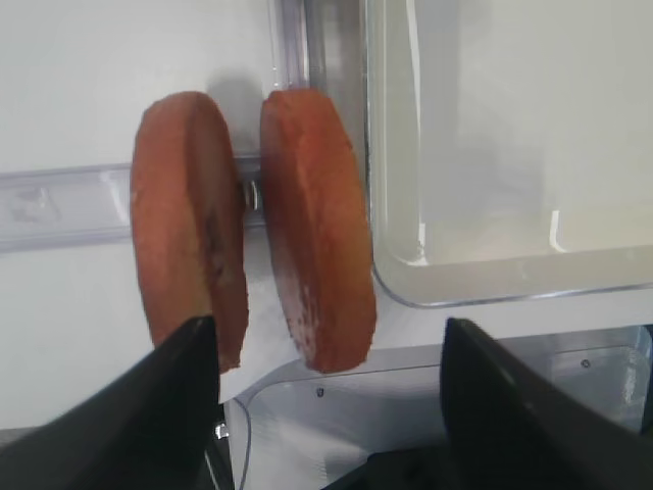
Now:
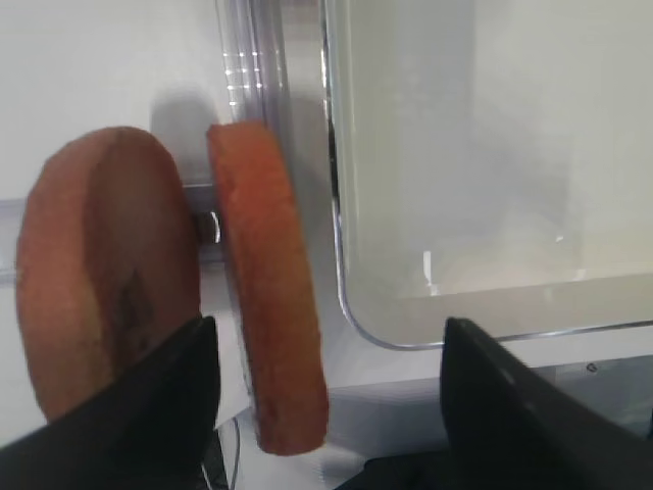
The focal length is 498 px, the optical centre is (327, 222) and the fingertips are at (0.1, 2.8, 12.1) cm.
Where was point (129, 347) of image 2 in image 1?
[213, 267]
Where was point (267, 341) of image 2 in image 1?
[330, 256]
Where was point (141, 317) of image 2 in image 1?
[218, 248]
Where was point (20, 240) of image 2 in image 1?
[133, 171]
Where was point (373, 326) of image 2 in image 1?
[391, 283]
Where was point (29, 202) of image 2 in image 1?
[136, 142]
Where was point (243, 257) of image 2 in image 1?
[310, 189]
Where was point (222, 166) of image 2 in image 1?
[290, 119]
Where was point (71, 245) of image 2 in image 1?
[176, 174]
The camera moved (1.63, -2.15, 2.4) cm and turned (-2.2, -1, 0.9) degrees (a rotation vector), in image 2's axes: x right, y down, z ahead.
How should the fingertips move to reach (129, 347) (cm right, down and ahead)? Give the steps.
Match in image 1: (213, 267)
Lens distortion: small
With the camera's turn undone = (213, 267) rotated by (2.2, 1, -0.9) degrees = (223, 249)
Disparity in y = 249 - 347 = -98 px
Pixels from centre = 249 - 222 = 27 px
Depth = (focal length * move down - pixels from centre * move ahead) / disparity = (498 * (-2.15) - 27 * 2.4) / (-98) = (-1070.7 - 64.8) / (-98) = -1135.5 / (-98) = 11.6 cm
Right of the camera = (x - centre x) * depth / focal length = (129 - 327) * 11.6 / 498 = -4.6 cm
Down from the camera = (y - centre y) * depth / focal length = (347 - 222) * 11.6 / 498 = 2.9 cm
Offset = (right, down, depth) - fingertips = (-4.6, 2.9, 11.6) - (0.1, 2.8, 12.1) = (-4.7, 0.1, -0.5) cm
Is that point where the fingertips would close? maybe
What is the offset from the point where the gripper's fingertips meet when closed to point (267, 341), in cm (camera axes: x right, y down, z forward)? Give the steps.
Match in image 1: (330, 256)
Lens distortion: small
With the camera's turn undone = (330, 256) rotated by (2.2, 1, -0.9) degrees = (339, 237)
Disparity in y = 237 - 341 = -104 px
Pixels from centre = 237 - 222 = 15 px
Depth = (focal length * move down - pixels from centre * move ahead) / disparity = (498 * (-2.15) - 15 * 2.4) / (-104) = (-1070.7 - 36) / (-104) = -1106.7 / (-104) = 10.6 cm
Right of the camera = (x - centre x) * depth / focal length = (267 - 327) * 10.6 / 498 = -1.3 cm
Down from the camera = (y - centre y) * depth / focal length = (341 - 222) * 10.6 / 498 = 2.5 cm
Offset = (right, down, depth) - fingertips = (-1.3, 2.5, 10.6) - (0.1, 2.8, 12.1) = (-1.4, -0.3, -1.5) cm
Is that point where the fingertips would close? yes
